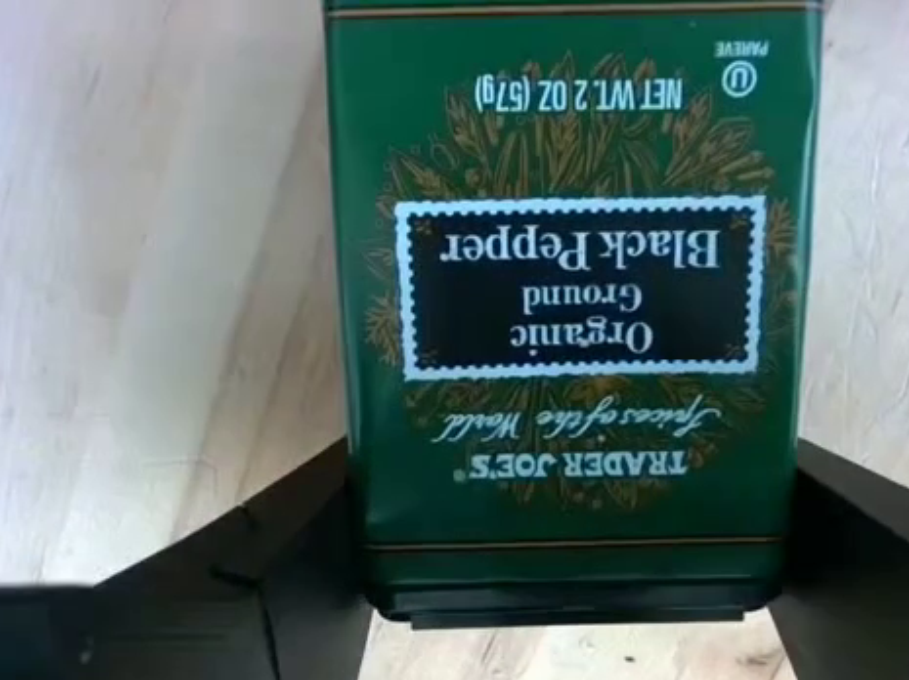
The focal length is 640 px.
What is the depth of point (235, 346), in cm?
10.6
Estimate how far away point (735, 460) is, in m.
0.078
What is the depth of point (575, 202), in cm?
7.2
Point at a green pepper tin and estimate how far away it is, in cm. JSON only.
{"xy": [575, 139], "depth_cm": 7.1}
